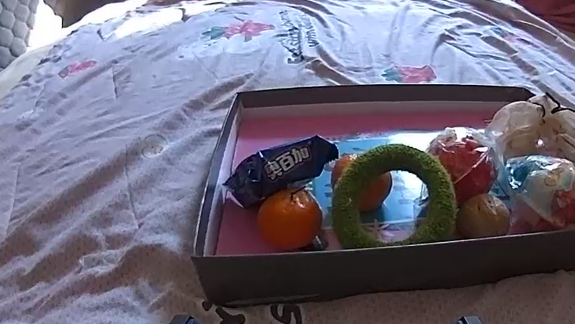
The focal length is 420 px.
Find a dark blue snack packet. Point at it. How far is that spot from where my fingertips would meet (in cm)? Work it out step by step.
Where the fingertips would meet: at (329, 320), depth ≈ 13.1 cm
Dark blue snack packet: at (285, 170), depth ≈ 25.1 cm
Forward = object depth − fingertip depth = 25.1 − 13.1 = 12.0 cm
Right of the fingertips ≈ -2.7 cm
Down from the fingertips ≈ -6.0 cm
Straight-line distance = √(forward² + right² + down²) = √(12.0² + (-2.7)² + (-6.0)²) = 13.7 cm
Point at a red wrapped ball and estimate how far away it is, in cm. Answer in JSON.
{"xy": [465, 165], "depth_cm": 25.2}
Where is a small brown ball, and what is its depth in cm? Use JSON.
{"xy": [483, 217], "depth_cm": 23.9}
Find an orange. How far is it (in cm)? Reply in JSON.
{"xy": [288, 220], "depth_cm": 24.0}
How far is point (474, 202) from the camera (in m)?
0.248
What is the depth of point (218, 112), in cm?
40.2
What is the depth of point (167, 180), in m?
0.312
